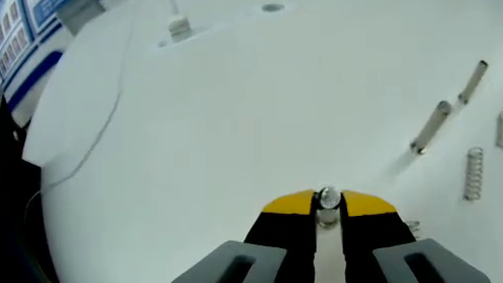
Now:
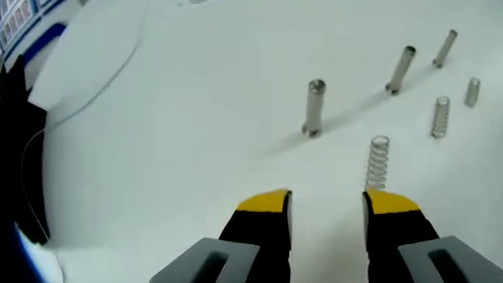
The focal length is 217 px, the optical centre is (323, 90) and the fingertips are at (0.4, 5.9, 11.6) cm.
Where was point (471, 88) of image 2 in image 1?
[501, 124]
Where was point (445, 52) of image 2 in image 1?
[472, 86]
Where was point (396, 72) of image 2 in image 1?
[423, 131]
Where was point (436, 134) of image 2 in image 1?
[470, 197]
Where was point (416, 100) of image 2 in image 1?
[445, 154]
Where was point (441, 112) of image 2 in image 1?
[474, 166]
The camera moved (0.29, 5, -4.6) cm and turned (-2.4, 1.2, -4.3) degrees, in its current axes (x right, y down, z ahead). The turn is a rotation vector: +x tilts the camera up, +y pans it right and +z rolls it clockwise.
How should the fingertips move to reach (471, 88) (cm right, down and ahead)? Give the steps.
Same point in image 1: (501, 124)
Lens distortion: too large to triangulate
Depth ≈ 23.8 cm
Right of the camera ≈ 19.7 cm
Down from the camera ≈ -0.3 cm
Offset = (right, down, depth) - fingertips = (19.7, -0.3, 23.8) - (0.4, 5.9, 11.6) = (19.3, -6.2, 12.2) cm
Between the fingers? no
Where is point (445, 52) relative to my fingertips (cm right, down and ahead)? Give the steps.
Same point in image 1: (472, 86)
Lens distortion: too large to triangulate
Depth ≈ 25.5 cm
Right of the camera ≈ 16.4 cm
Down from the camera ≈ -5.1 cm
Offset = (right, down, depth) - fingertips = (16.4, -5.1, 25.5) - (0.4, 5.9, 11.6) = (16.0, -11.0, 13.9) cm
Between the fingers? no
